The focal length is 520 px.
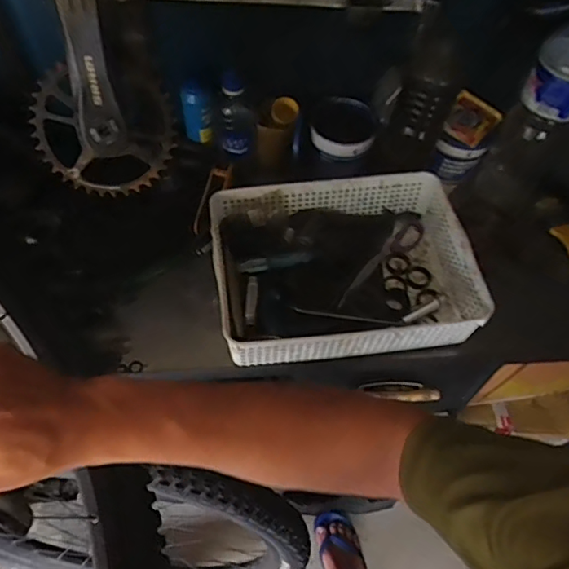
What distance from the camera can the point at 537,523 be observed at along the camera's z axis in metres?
0.282

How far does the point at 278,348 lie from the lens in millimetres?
600

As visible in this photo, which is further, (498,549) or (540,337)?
(540,337)

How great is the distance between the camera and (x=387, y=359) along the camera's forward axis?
0.671 meters

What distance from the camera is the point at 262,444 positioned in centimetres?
37.2

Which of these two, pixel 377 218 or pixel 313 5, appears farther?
pixel 377 218

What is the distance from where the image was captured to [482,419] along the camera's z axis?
106.9 cm

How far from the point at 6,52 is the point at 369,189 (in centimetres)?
55.1

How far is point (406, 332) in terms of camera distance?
61.5 cm

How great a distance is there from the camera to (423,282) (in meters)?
0.730

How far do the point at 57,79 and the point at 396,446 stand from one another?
0.446 meters

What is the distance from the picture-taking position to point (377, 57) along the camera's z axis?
28.66 inches

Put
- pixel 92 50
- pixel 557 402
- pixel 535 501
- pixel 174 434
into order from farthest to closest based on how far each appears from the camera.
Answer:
pixel 557 402 > pixel 92 50 > pixel 174 434 > pixel 535 501

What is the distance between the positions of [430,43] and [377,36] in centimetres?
7.1

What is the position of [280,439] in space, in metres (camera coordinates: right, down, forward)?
(-0.003, 0.112, 0.372)

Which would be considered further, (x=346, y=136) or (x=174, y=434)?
(x=346, y=136)

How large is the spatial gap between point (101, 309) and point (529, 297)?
22.80 inches

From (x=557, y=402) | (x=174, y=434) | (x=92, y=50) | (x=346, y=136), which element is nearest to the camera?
(x=174, y=434)

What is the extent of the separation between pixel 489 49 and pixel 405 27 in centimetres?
11.8

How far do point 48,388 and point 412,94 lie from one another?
1.861 ft

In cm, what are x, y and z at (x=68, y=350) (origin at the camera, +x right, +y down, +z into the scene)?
(-24.6, 7.6, 58.9)

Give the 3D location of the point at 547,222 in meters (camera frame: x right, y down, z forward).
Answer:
(0.424, -0.101, 0.834)

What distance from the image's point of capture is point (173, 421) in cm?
35.5
